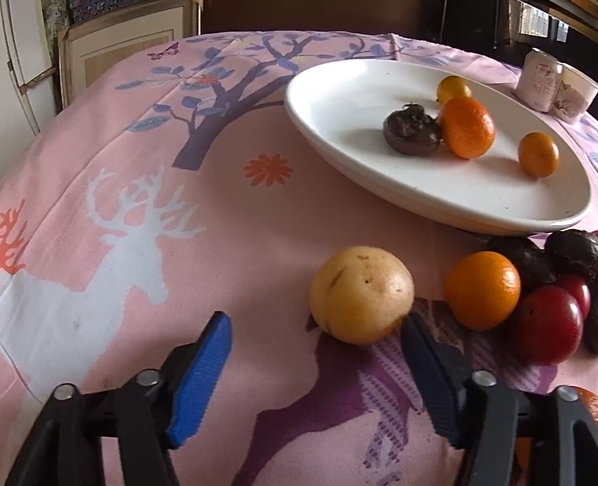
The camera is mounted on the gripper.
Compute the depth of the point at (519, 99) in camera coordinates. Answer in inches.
I'd say 13 in.

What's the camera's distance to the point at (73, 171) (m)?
Roughly 0.20 m.

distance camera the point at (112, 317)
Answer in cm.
Roughly 13 cm.

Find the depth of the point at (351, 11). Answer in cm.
Around 85 cm.

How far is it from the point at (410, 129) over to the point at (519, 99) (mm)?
roughly 329 mm

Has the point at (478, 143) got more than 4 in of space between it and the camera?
yes

